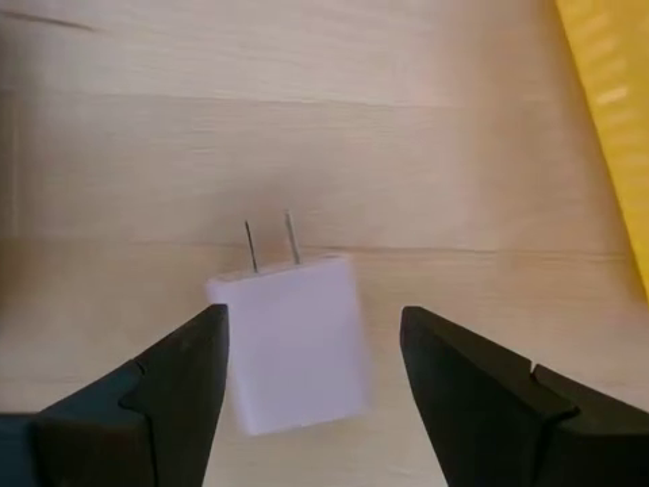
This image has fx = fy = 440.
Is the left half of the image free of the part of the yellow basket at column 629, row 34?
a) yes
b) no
a)

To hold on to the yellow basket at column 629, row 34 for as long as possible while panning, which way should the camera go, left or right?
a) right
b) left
a)

